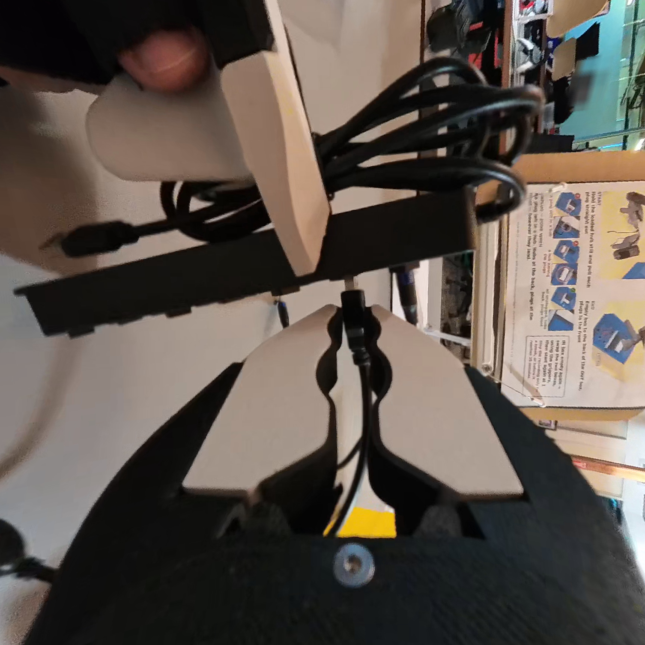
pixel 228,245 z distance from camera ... 11.9 centimetres
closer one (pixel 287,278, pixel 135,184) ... Pixel 287,278
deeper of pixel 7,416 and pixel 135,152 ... Pixel 7,416
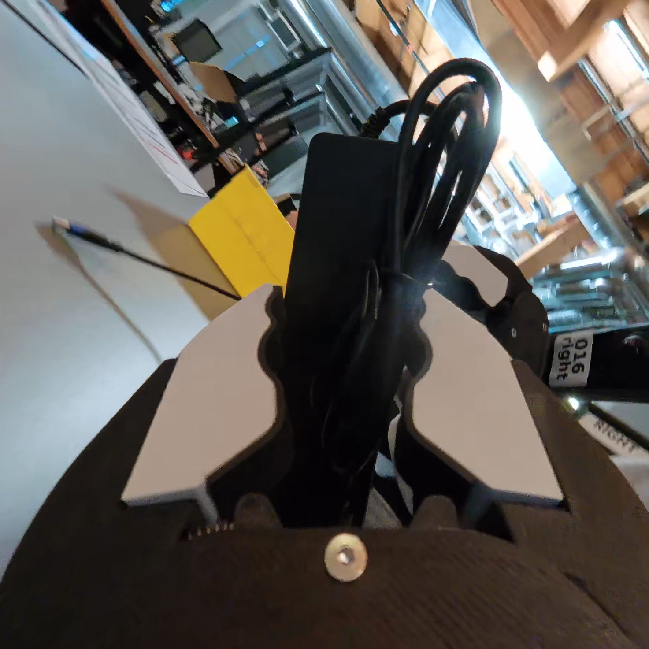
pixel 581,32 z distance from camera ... 210.7 centimetres
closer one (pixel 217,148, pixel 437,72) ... Pixel 437,72
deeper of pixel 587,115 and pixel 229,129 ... Pixel 229,129
